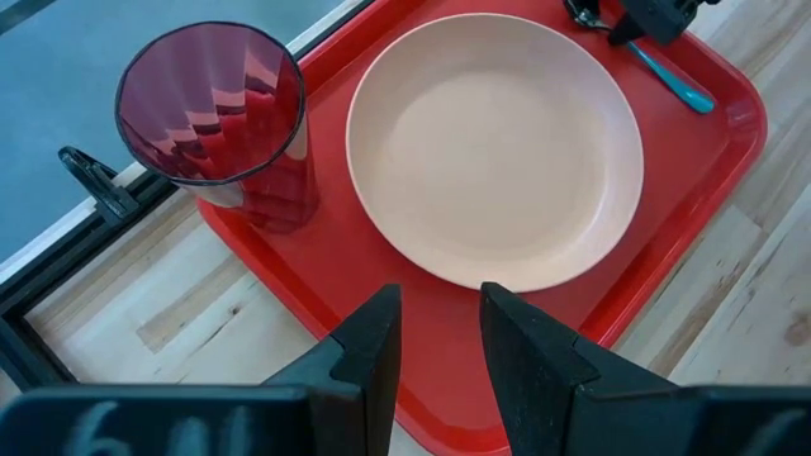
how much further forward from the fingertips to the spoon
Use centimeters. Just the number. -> 32.6
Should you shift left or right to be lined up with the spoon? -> right
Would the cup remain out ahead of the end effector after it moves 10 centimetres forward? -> yes
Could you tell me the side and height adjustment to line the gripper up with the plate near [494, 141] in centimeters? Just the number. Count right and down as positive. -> [+6.8, -0.5]
